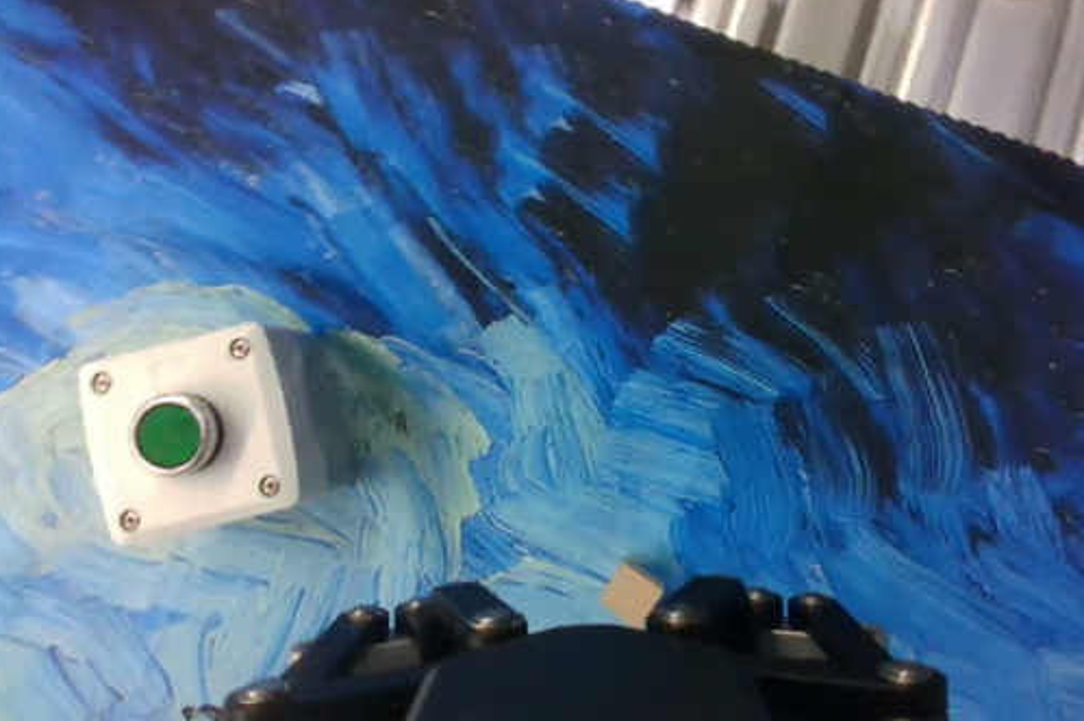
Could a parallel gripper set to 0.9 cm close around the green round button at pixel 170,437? No
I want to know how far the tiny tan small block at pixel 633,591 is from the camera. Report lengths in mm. Approximately 393 mm.
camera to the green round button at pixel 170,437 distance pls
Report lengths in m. Its depth is about 0.336 m.
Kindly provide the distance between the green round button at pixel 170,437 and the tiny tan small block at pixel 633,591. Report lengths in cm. Looks like 18.3 cm.
